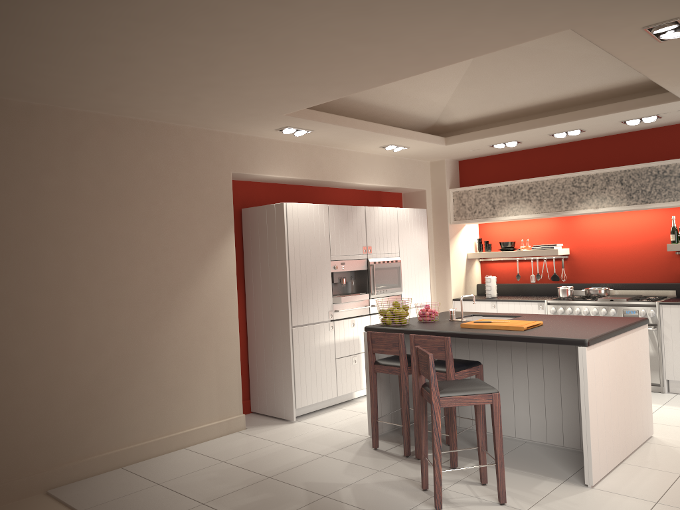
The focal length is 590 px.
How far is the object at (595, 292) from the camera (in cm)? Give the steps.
Edges: (583, 290), (611, 289)
Real span ≈ 34.7 cm
Span in the image = sqrt((611 - 583)^2 + (290 - 289)^2) = 28 px
Depth = focal length * real span / span in the image = 590 * 34.7 / 28 = 731.2 cm
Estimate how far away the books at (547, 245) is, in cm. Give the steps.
Edges: (532, 246), (562, 245)
Real span ≈ 41.3 cm
Span in the image = sqrt((562 - 532)^2 + (246 - 245)^2) = 30 px
Depth = focal length * real span / span in the image = 590 * 41.3 / 30 = 812.2 cm
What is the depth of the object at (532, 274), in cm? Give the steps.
Edges: (532, 257), (532, 282)
Real span ≈ 34.8 cm
Span in the image = 282 - 257 = 25 px
Depth = focal length * real span / span in the image = 590 * 34.8 / 25 = 821.3 cm
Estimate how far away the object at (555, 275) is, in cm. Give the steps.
Edges: (553, 257), (555, 281)
Real span ≈ 32.4 cm
Span in the image = sqrt((555 - 553)^2 + (281 - 257)^2) = 24 px
Depth = focal length * real span / span in the image = 590 * 32.4 / 24 = 796.5 cm
